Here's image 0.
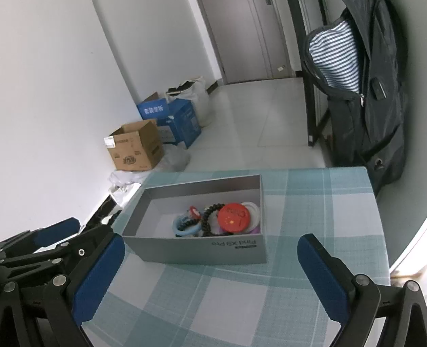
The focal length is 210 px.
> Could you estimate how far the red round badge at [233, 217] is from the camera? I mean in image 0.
26.7 cm
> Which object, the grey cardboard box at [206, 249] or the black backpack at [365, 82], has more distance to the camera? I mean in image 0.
The black backpack
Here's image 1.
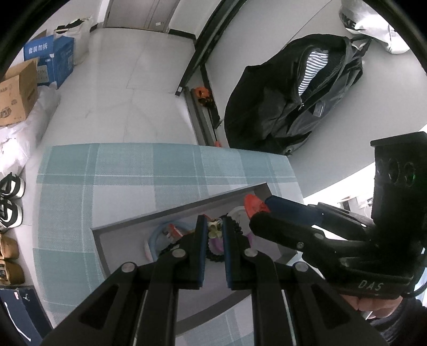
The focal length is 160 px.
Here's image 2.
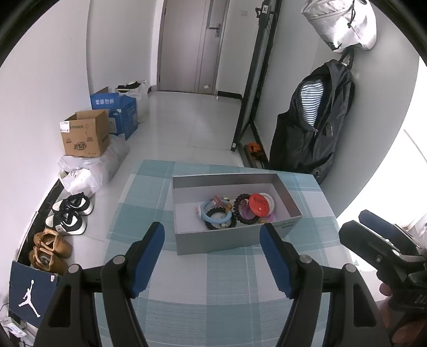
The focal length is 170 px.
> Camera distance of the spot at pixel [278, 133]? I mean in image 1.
38.0 cm
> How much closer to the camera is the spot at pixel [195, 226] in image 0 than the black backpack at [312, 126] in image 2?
13.4 cm
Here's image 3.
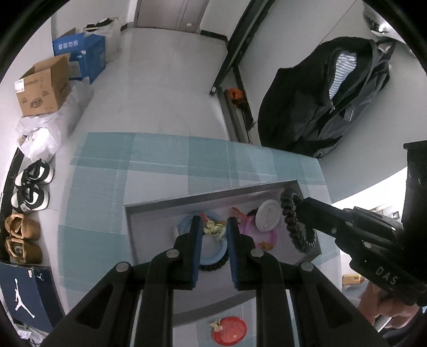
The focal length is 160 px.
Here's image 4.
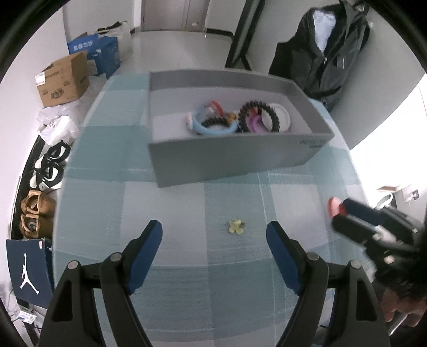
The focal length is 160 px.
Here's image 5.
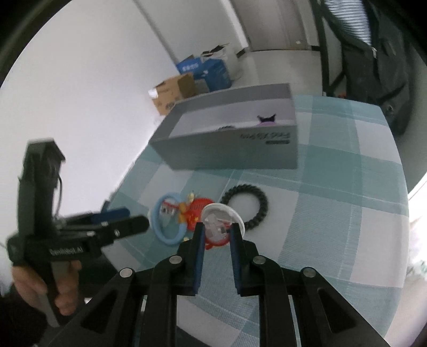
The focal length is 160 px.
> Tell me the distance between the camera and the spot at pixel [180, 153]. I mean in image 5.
20.5 cm
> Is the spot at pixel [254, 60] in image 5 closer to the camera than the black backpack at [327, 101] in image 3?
No
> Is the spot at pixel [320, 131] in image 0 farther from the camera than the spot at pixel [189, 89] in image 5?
Yes
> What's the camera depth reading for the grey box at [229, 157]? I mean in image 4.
12.7 cm
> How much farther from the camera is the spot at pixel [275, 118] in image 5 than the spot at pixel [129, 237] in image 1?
6.3 cm
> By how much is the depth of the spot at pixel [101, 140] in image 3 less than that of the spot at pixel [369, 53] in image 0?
5.6 cm
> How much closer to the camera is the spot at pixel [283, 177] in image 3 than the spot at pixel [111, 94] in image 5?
47.9 cm
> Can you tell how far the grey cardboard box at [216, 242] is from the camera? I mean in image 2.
20.5 cm
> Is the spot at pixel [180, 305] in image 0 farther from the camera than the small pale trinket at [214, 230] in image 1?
Yes
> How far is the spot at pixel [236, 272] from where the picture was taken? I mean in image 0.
23.2 cm
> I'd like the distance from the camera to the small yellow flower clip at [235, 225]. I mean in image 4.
13.6 cm
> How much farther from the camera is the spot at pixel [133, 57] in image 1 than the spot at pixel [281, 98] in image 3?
49.8 cm
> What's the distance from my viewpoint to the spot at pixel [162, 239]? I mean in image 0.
22.6 cm
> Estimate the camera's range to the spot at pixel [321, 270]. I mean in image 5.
10.8 cm
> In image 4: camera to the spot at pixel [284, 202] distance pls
16.2 cm
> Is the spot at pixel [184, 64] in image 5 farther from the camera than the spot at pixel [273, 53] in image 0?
No
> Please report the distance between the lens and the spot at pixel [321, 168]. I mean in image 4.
19.7 cm
